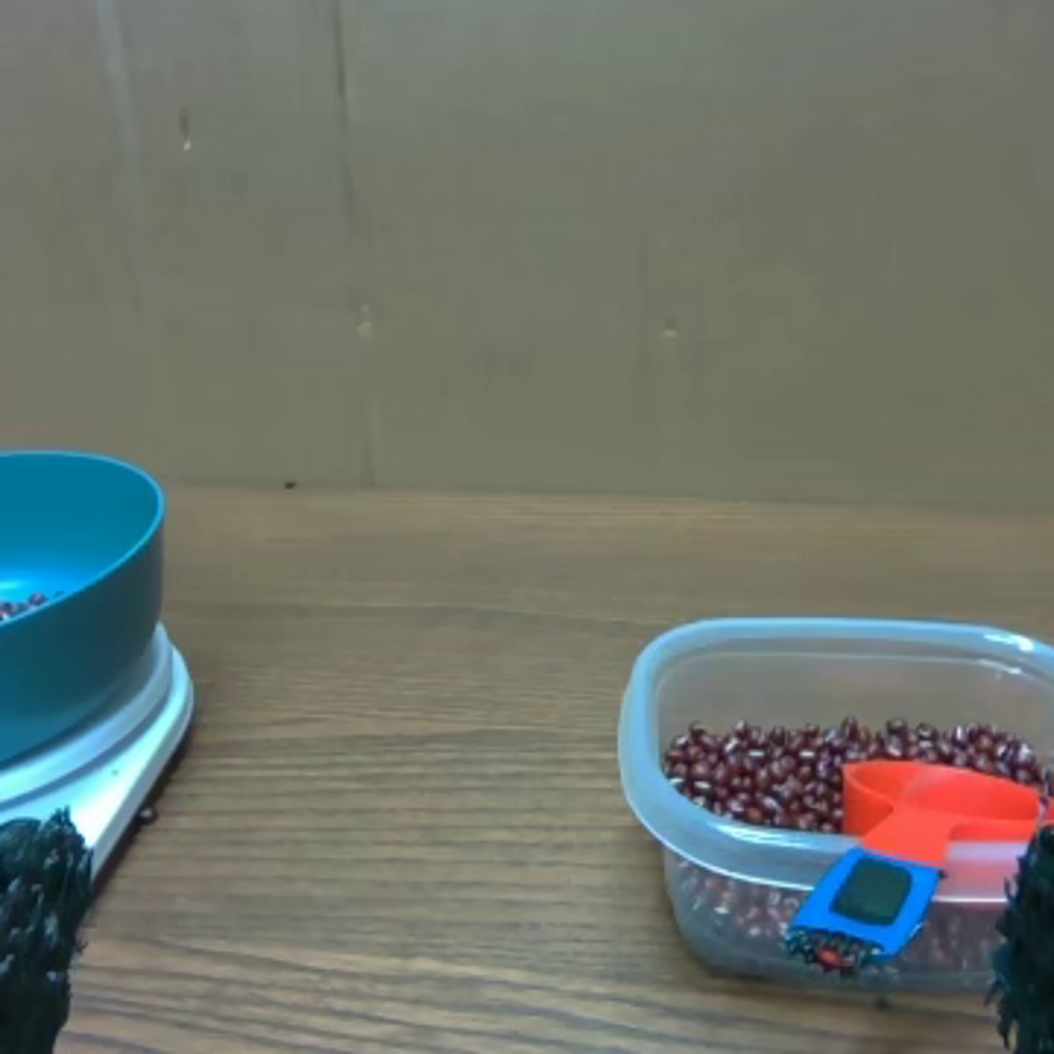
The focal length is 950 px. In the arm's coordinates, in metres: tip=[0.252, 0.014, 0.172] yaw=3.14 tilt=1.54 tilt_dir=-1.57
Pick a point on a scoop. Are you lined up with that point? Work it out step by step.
Scoop: pixel (873, 894)
Going straight down, the gripper lands: below the picture
Offset right in the picture ≈ 0.070 m
Offset up in the picture ≈ 0.083 m
Picture right, in the arm's axes = (cos(yaw), sin(yaw)) = (cos(3.14), sin(3.14)) = (-1.000, 0.002)
Picture up, in the arm's axes = (-sin(yaw), cos(yaw)) = (-0.002, -1.000)
Move = offset right × picture right + offset up × picture up = 0.070 × (-1.000, 0.002) + 0.083 × (-0.002, -1.000) = (-0.070, -0.083) m
New position = tip + move = (0.252, 0.014) + (-0.070, -0.083) = (0.182, -0.069) m
Distance to move = √((-0.070)² + (-0.083)²) = 0.109 m
Lined up (within 0.02 m)? 0.109 ≥ 0.02, so no
